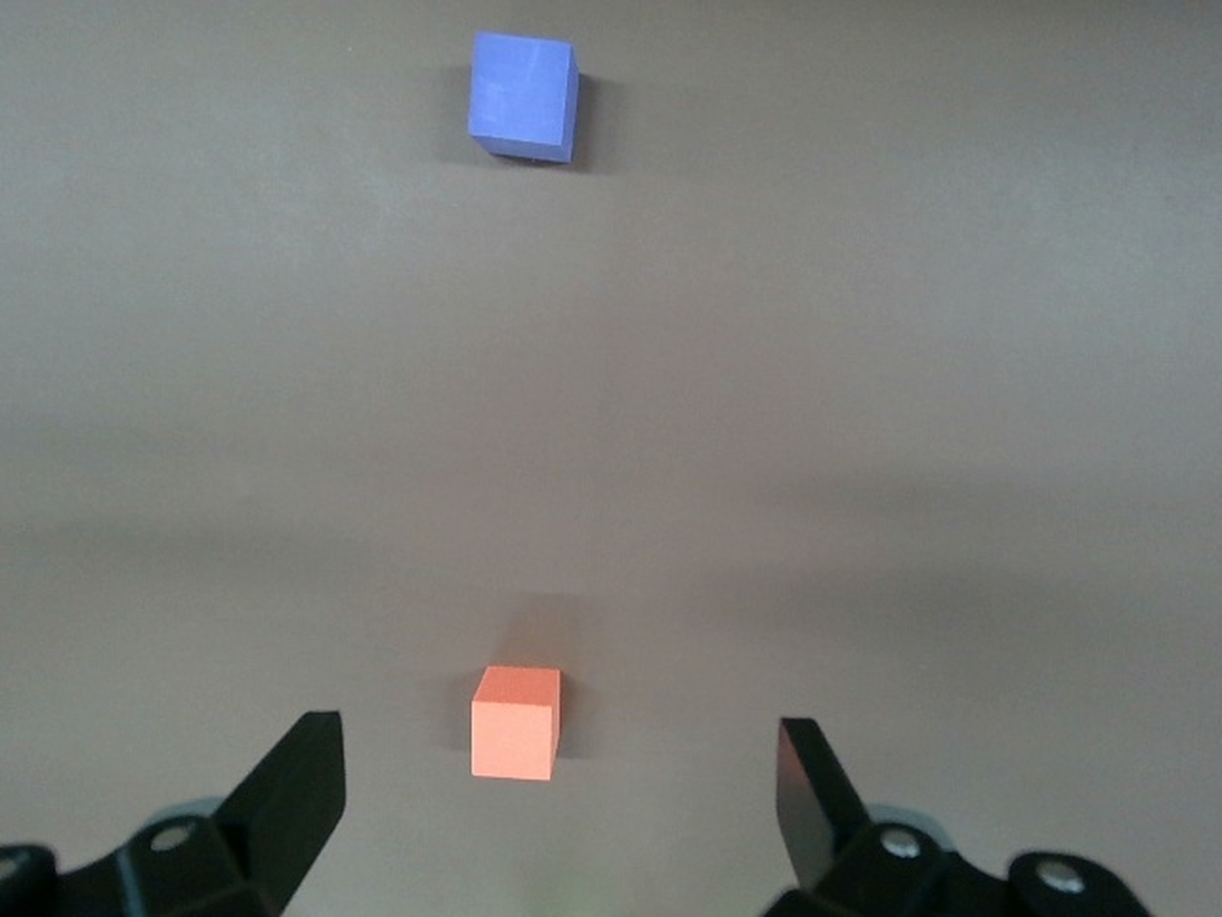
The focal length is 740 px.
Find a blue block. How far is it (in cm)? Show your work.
Location: (524, 77)
Endpoints: (472, 93), (574, 101)
Span in the image = √((574 - 472)² + (101 - 93)²) = 102 px
Actual span ≈ 6.4 cm
Depth = focal length × actual span / span in the image = 740 × 6.4 / 102 = 46.4 cm
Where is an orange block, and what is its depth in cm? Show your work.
Location: (516, 705)
Endpoints: (513, 779), (517, 668)
Span in the image = √((517 - 513)² + (779 - 668)²) = 111 px
Actual span ≈ 8.2 cm
Depth = focal length × actual span / span in the image = 740 × 8.2 / 111 = 54.7 cm
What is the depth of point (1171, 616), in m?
0.570
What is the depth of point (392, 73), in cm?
50.7
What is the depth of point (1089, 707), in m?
0.589
